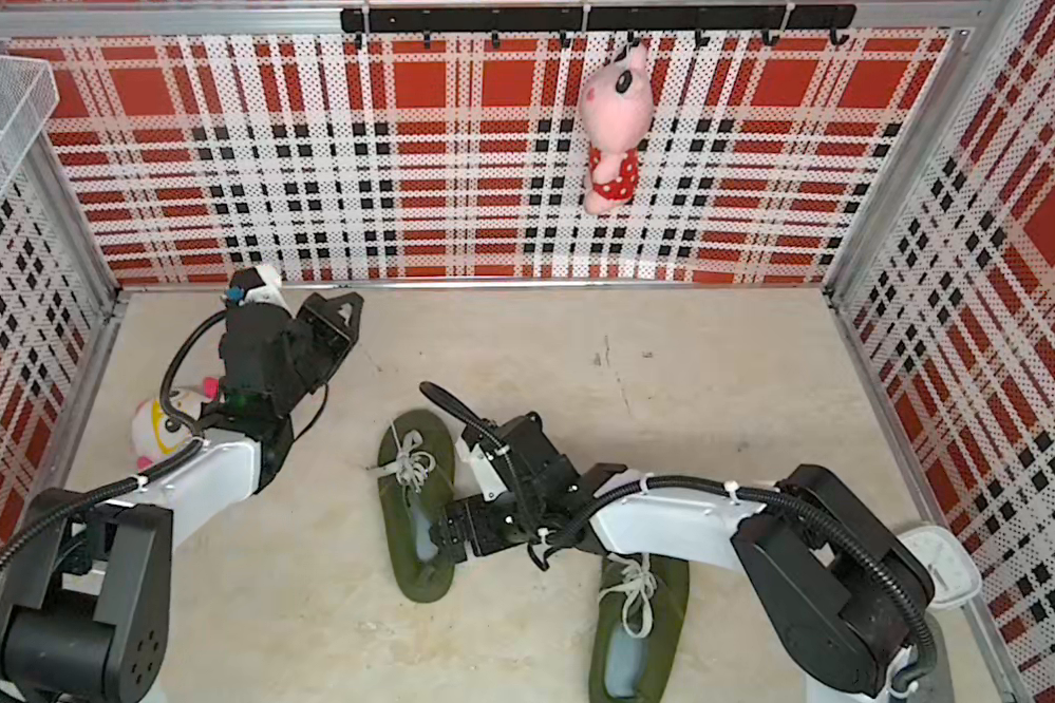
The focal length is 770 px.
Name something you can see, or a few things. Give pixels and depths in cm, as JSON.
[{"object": "pink hanging plush toy", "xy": [616, 89], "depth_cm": 91.8}, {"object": "black hook rail", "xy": [699, 22], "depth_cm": 91.6}]
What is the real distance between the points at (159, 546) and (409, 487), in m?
0.456
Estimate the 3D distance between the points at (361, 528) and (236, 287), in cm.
34.6
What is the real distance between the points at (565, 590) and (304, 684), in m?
0.316
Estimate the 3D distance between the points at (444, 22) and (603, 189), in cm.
29.1
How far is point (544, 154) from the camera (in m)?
1.108
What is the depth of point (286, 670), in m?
0.872
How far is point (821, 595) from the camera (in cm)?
50.0
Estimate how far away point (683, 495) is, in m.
0.611
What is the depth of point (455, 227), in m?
1.218
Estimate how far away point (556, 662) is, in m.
0.868
